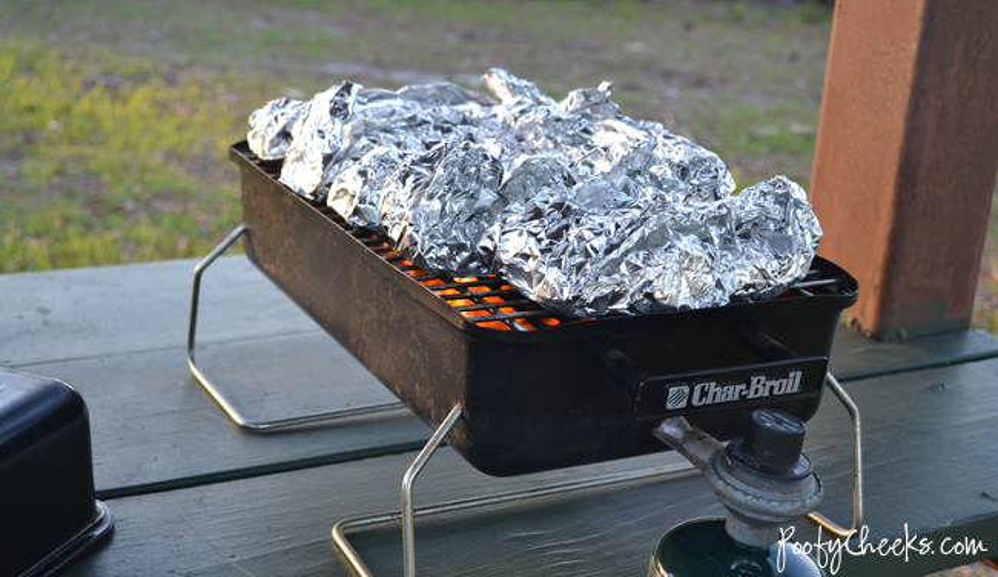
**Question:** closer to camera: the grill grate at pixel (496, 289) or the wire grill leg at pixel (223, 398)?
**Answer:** the grill grate

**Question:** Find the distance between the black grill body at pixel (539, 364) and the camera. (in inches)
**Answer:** about 33.3 inches

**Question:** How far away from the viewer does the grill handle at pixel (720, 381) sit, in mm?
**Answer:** about 841 millimetres

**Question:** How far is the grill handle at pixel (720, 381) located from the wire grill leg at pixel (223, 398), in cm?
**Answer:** about 48.6 centimetres

